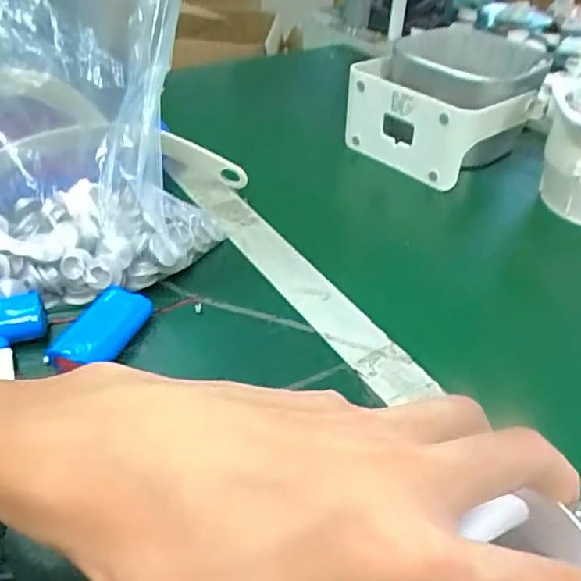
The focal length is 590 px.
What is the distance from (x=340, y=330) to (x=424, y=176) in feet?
0.824

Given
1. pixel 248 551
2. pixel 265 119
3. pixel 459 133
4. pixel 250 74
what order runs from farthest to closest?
pixel 265 119
pixel 250 74
pixel 459 133
pixel 248 551

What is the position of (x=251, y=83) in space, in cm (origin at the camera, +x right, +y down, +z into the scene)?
(-6.1, -31.8, 90.0)

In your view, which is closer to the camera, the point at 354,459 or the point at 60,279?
the point at 354,459

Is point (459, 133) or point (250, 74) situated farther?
point (250, 74)

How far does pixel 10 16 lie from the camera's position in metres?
0.353

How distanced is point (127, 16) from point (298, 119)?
0.658 metres

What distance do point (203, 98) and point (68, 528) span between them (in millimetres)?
802

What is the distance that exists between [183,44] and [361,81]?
116.8cm

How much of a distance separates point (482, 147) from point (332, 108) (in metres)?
0.454

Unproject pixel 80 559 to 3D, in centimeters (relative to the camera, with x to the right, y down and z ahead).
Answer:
(-5.0, 6.5, 14.1)

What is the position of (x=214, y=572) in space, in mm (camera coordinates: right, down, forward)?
(-18, 66, 137)

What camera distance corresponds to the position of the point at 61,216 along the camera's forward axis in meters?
0.432

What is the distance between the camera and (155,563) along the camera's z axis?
0.137 meters

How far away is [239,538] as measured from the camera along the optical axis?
0.458 ft

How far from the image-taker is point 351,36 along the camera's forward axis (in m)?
0.972

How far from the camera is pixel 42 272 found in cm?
39.6

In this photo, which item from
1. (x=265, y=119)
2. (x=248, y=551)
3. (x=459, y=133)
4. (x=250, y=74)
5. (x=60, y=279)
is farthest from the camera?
(x=265, y=119)

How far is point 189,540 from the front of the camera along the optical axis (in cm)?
13.9

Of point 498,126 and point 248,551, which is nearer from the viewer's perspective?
point 248,551

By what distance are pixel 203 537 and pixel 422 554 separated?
0.174ft

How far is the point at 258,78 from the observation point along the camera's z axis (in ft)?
2.932

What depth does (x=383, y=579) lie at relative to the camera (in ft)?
0.457
